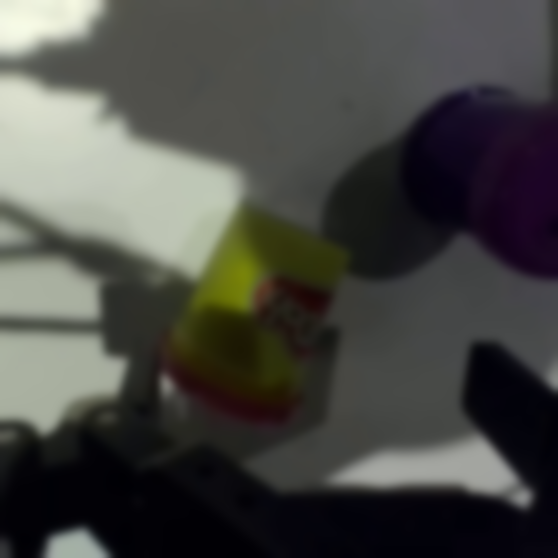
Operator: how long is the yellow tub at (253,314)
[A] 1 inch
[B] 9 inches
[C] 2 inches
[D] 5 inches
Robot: C
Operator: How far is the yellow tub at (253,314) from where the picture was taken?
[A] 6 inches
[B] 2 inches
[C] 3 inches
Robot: A
